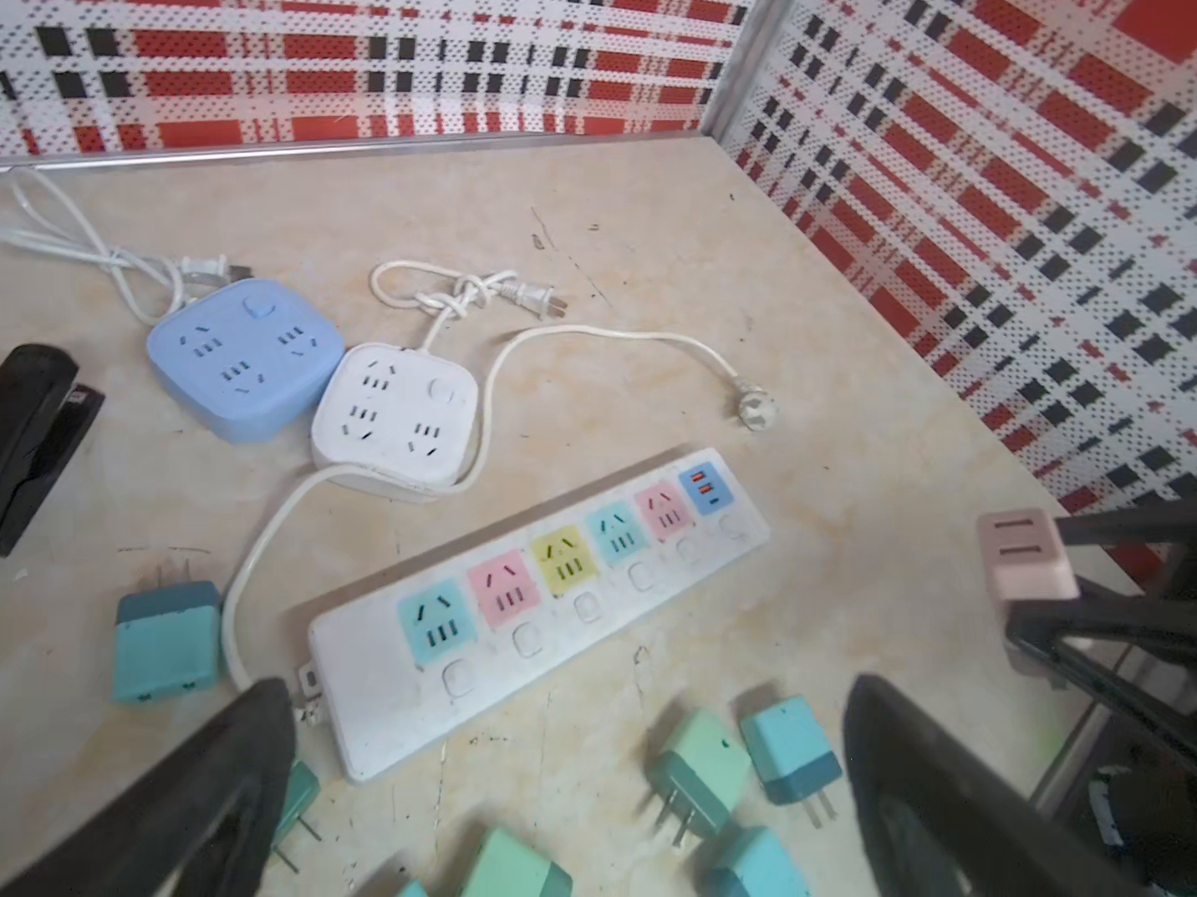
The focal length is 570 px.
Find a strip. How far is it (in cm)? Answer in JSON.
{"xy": [362, 676], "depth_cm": 28.5}
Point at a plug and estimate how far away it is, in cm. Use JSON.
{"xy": [1027, 554], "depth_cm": 20.7}
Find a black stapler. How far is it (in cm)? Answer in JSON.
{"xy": [7, 449], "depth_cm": 28.8}
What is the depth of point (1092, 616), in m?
0.189
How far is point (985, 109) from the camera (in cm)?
60.1
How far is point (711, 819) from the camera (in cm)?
29.7
